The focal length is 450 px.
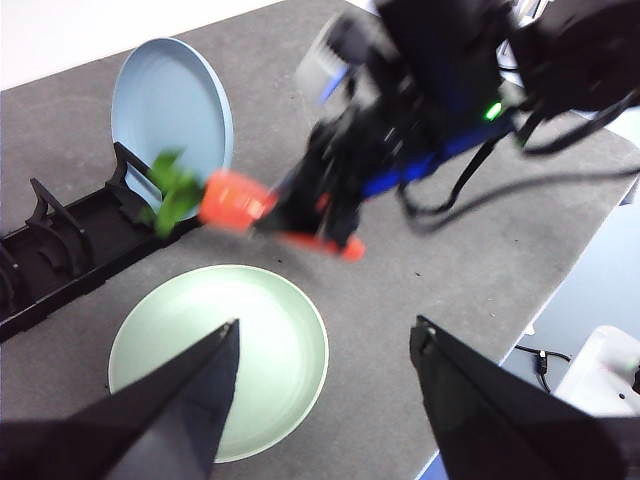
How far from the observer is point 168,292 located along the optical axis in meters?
0.466

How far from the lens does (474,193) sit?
25.51 inches

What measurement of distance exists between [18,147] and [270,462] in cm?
53.9

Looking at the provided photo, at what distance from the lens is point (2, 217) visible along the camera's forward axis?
538mm

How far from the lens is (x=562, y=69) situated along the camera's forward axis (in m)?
0.277

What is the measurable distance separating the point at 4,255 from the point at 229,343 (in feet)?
1.334

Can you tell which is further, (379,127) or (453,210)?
(453,210)

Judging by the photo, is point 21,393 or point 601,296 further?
point 601,296

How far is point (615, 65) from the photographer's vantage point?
10.35 inches

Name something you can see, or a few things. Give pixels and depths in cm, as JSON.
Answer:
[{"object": "plate", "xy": [270, 345], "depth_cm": 45.6}, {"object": "carrot", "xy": [255, 210], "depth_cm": 39.2}]

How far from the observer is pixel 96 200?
1.836 feet

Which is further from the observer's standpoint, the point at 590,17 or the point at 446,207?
the point at 446,207

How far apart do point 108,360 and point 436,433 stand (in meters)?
0.408

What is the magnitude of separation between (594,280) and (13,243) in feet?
4.895

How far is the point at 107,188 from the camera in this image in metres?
0.562

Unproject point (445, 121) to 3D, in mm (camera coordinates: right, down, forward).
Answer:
(80, -81, 310)

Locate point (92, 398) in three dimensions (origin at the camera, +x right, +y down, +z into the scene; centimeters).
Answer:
(-21.3, 14.3, 41.3)

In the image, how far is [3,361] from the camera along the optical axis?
42.7 centimetres
